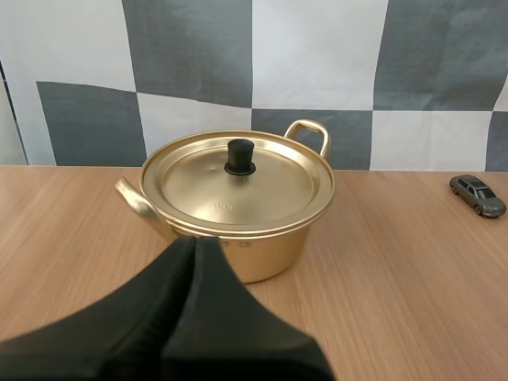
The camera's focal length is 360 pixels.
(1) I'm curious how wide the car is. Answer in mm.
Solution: ~28 millimeters
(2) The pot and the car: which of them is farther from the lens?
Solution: the car
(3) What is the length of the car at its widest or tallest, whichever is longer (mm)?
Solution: ~61 millimeters
